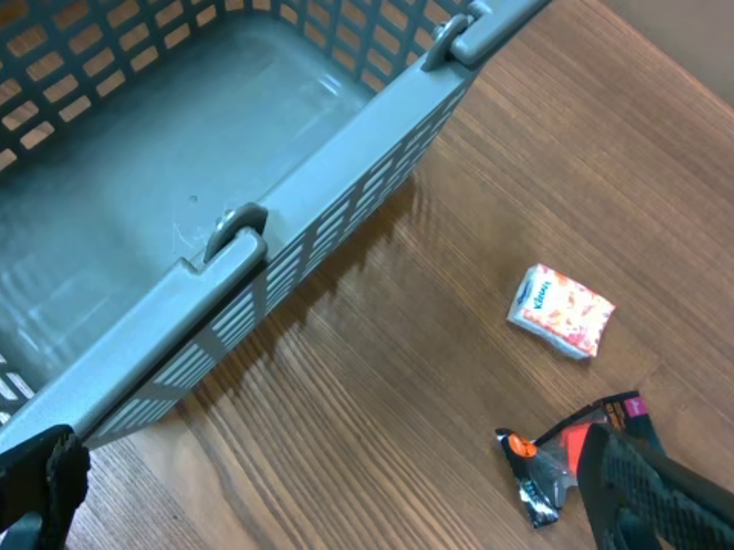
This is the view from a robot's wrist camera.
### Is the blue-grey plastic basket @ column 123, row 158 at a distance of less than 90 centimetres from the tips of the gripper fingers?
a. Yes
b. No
a.

